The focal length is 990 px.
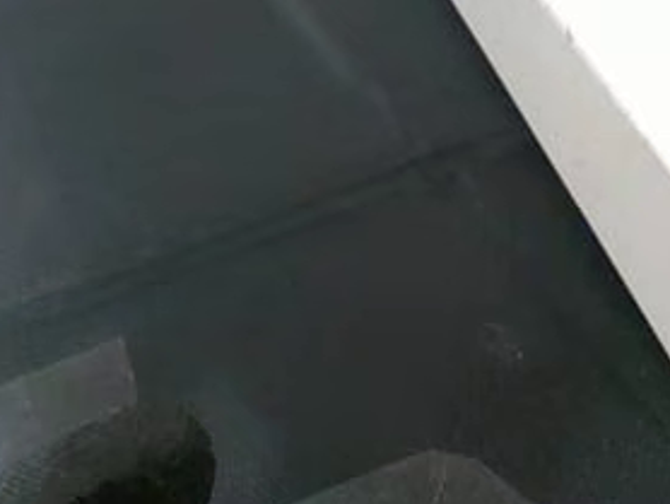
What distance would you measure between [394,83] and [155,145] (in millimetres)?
65

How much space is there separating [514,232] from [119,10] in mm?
151

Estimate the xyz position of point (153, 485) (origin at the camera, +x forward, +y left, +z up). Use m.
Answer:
(0.085, 0.015, -0.020)

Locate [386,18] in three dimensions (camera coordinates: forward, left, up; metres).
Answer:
(0.287, -0.016, 0.067)

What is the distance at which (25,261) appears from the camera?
0.782 feet

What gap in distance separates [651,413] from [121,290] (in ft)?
0.393

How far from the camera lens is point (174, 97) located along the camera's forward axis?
10.85 inches

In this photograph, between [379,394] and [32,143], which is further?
[32,143]

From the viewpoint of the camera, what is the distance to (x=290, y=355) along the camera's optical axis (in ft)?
0.667

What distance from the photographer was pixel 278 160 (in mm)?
251

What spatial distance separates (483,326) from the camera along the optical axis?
0.201 metres

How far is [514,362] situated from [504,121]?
0.079 metres

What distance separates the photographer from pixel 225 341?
0.689ft

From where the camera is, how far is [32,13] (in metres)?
0.311

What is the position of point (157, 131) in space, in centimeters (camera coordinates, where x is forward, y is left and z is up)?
(26.7, 4.5, 3.1)

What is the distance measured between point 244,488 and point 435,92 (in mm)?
126

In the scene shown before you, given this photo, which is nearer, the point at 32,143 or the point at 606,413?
the point at 606,413

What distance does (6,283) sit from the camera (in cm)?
23.4

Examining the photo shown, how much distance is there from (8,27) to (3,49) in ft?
0.036

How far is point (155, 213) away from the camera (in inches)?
9.61
